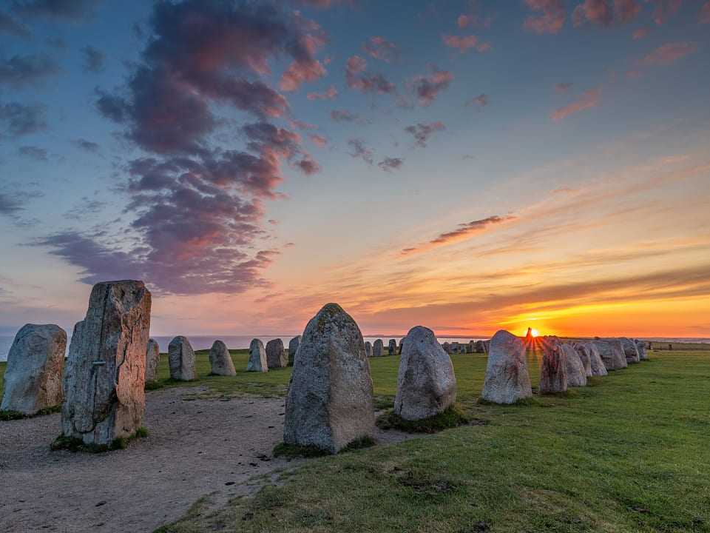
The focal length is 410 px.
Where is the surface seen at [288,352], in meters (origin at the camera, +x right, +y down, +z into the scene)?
(-5.50, 7.22, 34.16)

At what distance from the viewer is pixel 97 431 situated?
960cm

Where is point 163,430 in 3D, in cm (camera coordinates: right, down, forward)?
(-534, 458, 1141)

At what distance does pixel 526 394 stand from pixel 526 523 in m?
9.45

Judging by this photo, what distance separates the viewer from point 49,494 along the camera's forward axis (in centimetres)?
695

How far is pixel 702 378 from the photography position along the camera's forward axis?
1981 centimetres

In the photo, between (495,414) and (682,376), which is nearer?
(495,414)

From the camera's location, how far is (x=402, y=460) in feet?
25.0

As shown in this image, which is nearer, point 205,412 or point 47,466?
point 47,466

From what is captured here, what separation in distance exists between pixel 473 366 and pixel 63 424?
24717 millimetres

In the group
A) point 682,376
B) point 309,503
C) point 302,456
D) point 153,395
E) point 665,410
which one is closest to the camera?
point 309,503

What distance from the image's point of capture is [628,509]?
18.8 feet

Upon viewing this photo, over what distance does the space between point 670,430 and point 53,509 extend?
42.7 ft

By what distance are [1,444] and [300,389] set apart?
8015 mm

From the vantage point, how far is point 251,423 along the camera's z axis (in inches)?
469

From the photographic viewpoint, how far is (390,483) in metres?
6.48

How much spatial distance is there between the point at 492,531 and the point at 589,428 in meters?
6.83

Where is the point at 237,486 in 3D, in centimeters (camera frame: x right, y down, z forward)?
(-195, 364, 678)

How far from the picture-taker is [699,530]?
5240 mm

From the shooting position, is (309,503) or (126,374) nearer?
(309,503)

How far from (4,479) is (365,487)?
277 inches

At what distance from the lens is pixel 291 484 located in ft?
21.4

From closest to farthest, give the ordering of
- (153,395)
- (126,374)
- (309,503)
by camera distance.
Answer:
(309,503), (126,374), (153,395)
